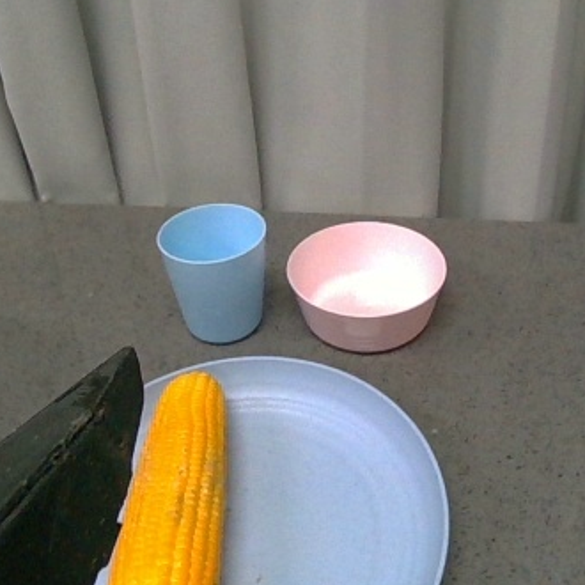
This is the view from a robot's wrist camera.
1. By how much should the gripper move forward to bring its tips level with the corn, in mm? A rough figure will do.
114 mm.
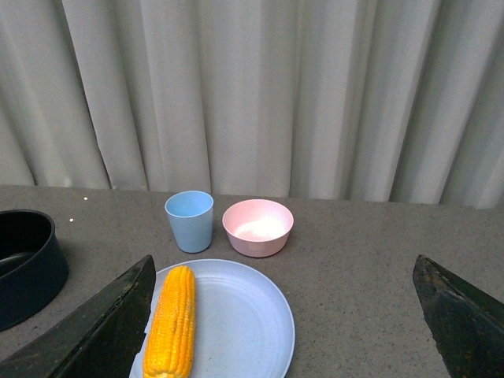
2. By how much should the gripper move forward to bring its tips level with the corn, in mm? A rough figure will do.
128 mm.
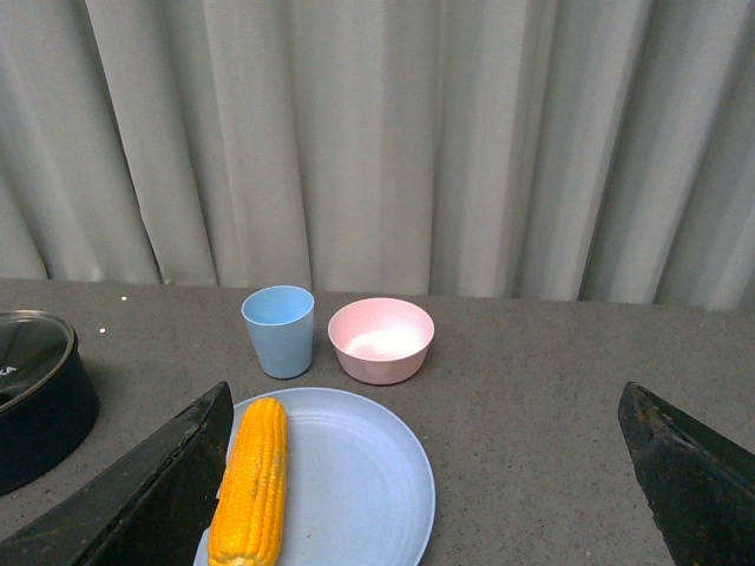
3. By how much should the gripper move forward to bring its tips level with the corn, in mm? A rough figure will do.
123 mm.
